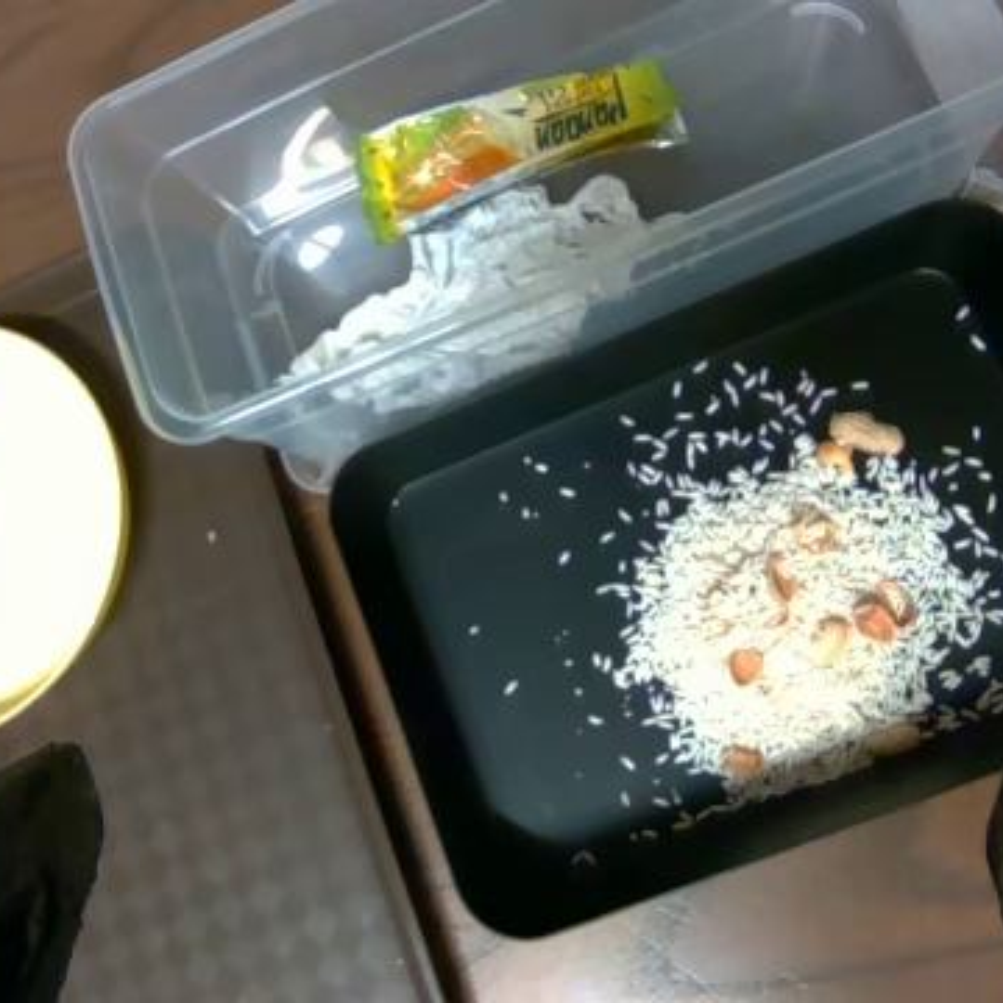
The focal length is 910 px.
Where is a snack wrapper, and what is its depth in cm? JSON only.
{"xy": [449, 154], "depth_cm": 36.6}
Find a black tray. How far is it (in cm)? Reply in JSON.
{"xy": [879, 307], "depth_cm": 35.9}
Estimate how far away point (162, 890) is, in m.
0.372
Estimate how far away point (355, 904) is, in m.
0.358
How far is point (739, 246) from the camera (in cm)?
30.9
